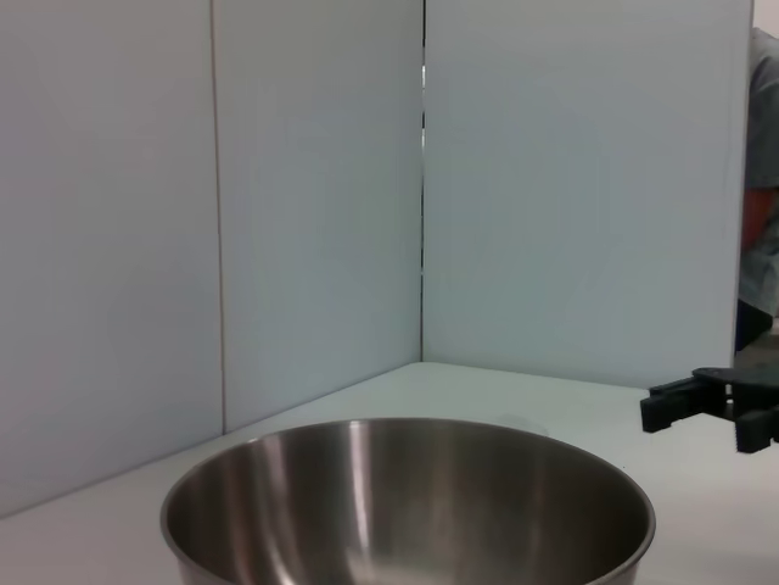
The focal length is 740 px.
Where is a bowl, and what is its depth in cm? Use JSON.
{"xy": [407, 501], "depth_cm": 43.6}
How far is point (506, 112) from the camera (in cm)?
95.3
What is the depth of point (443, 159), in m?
1.005
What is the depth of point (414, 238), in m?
1.011
